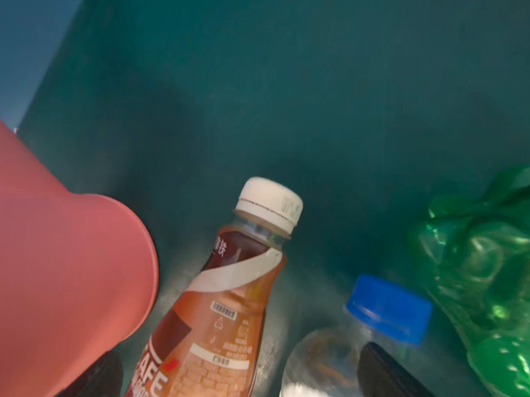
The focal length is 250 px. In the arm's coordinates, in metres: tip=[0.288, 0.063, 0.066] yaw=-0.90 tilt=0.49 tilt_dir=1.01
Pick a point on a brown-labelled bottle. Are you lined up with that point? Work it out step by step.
Brown-labelled bottle: pixel (214, 310)
Going straight down, the gripper lands at: (236, 344)
Offset right in the image ≈ -0.009 m
Offset up in the image ≈ 0.013 m
Image right, in the arm's axes = (cos(yaw), sin(yaw)) = (cos(-0.90), sin(-0.90)) = (0.622, -0.783)
Image up, in the arm's axes = (-sin(yaw), cos(yaw)) = (0.783, 0.622)
Move = offset right · image right + offset up · image up = -0.009 · (0.622, -0.783) + 0.013 · (0.783, 0.622) = (0.005, 0.015) m
Target = tip + move = (0.288, 0.063) + (0.005, 0.015) = (0.293, 0.078) m
Length of the move = √(0.005² + 0.015²) = 0.016 m
Lined up (within 0.02 m)? 0.016 < 0.02, so yes
